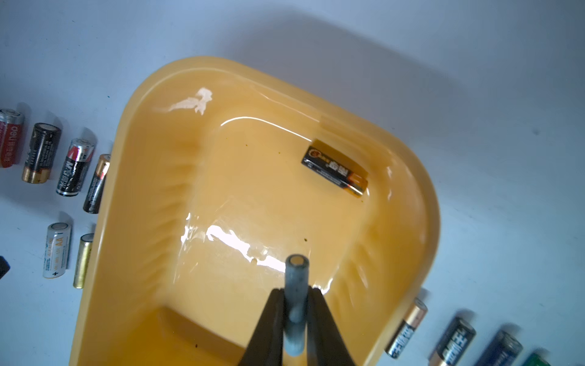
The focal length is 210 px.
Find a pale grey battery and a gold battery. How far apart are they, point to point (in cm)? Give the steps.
Pale grey battery: at (59, 229), depth ≈ 18.3 cm
Gold battery: at (86, 240), depth ≈ 17.8 cm
Offset across the image ≈ 3.0 cm
Depth offset = 18.3 − 17.8 = 0.5 cm
Total distance = √(offset across the image² + depth offset²) = √(3.0² + 0.5²) = 3.0 cm
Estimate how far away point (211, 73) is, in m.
0.097
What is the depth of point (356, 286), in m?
0.154
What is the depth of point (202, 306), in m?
0.187
